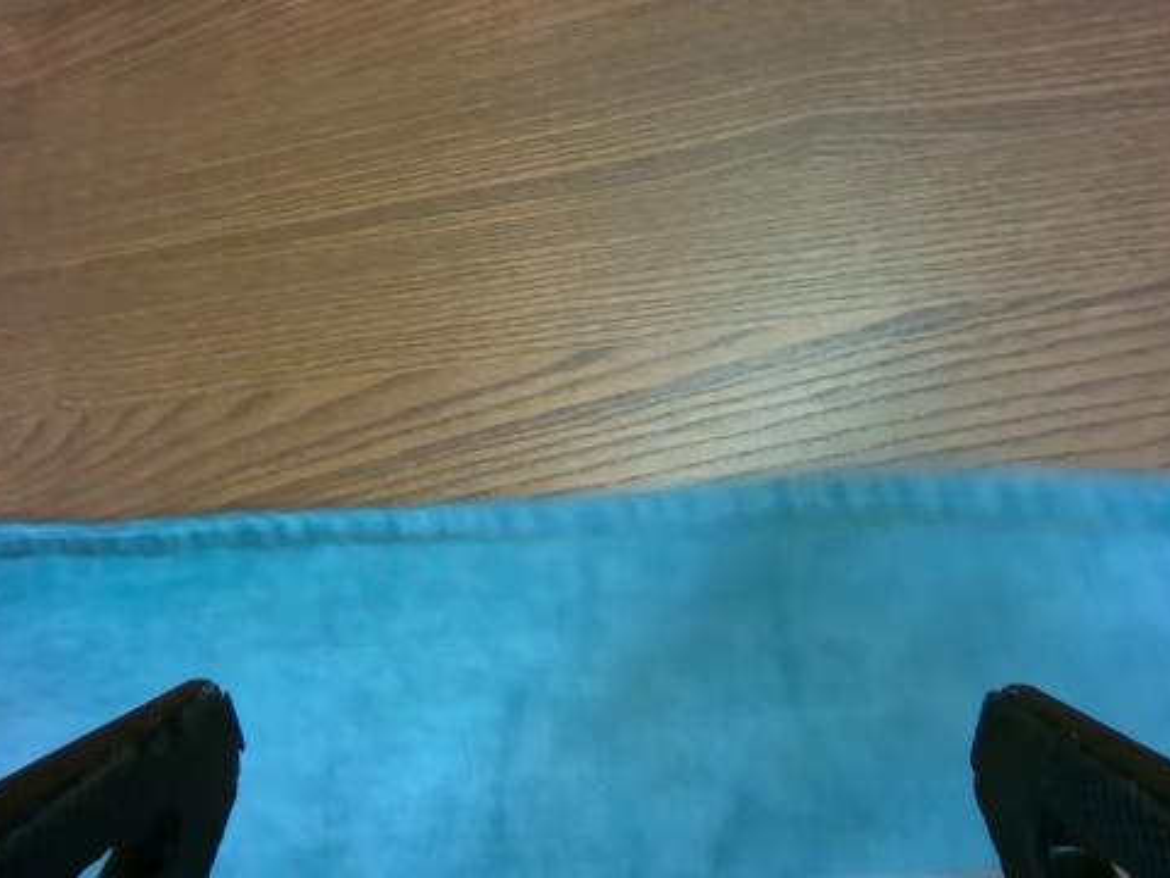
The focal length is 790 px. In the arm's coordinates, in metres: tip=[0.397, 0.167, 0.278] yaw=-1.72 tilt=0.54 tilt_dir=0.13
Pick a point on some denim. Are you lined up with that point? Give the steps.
Denim: at (647, 684)
Going straight down, the gripper lands at: (706, 562)
Offset right in the image: about -0.028 m
Offset up in the image: about -0.058 m
Image right, in the arm's axes = (cos(yaw), sin(yaw)) = (cos(-1.72), sin(-1.72)) = (-0.149, -0.989)
Image up, in the arm's axes = (-sin(yaw), cos(yaw)) = (0.989, -0.149)
Move = offset right * image right + offset up * image up = -0.028 * (-0.149, -0.989) + (-0.058) * (0.989, -0.149) = (-0.053, 0.036) m
Goal = tip + move = (0.397, 0.167) + (-0.053, 0.036) = (0.344, 0.203) m
Distance to move = sqrt((-0.053)^2 + 0.036^2) = 0.064 m
Lined up (within 0.02 m)? 0.064 >= 0.02, so no
